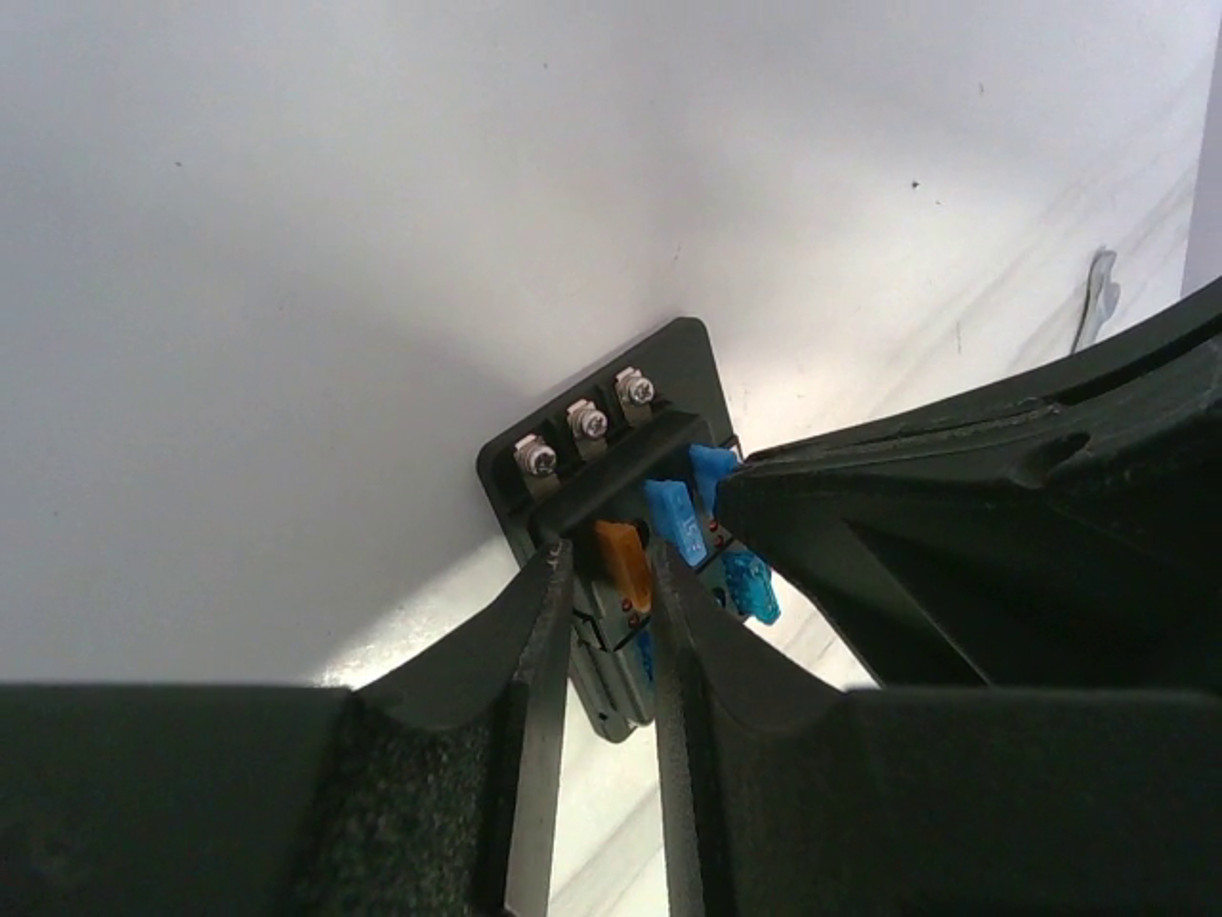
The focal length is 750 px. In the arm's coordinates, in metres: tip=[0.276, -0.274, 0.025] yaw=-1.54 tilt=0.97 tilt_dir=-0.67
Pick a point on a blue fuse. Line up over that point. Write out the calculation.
Blue fuse: pixel (676, 524)
Spot straight below the gripper: (571, 548)
Error right in the image: about 0.022 m
Error up in the image: about 0.003 m
Image right, in the arm's axes = (cos(yaw), sin(yaw)) = (cos(-1.54), sin(-1.54)) = (0.031, -1.000)
Image up, in the arm's axes = (-sin(yaw), cos(yaw)) = (1.000, 0.031)
Move = error right * image right + error up * image up = 0.022 * (0.031, -1.000) + 0.003 * (1.000, 0.031) = (0.004, -0.022) m
New position = tip + move = (0.276, -0.274) + (0.004, -0.022) = (0.280, -0.296) m
Distance to move = sqrt(0.004^2 + (-0.022)^2) = 0.022 m
Lined up to begin with (within 0.02 m)? 0.022 >= 0.02, so no
